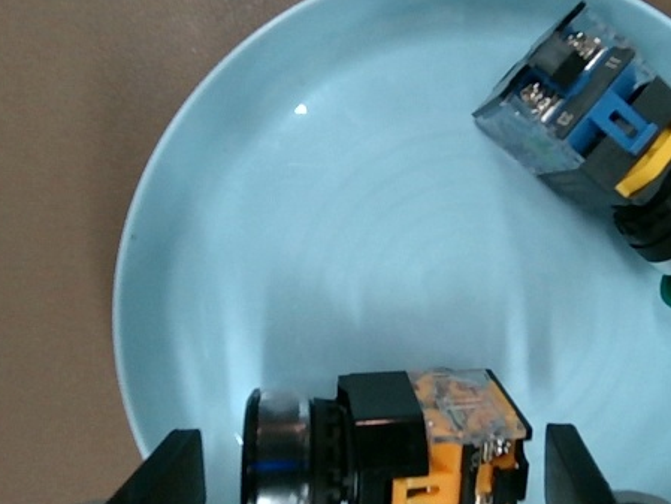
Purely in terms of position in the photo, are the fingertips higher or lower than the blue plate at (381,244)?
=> Lower.
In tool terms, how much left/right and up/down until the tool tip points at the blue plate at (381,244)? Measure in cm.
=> Right by 0.1 cm, up by 5.5 cm.
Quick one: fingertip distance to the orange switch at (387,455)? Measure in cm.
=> 3.4 cm.
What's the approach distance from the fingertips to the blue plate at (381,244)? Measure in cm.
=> 0.6 cm.
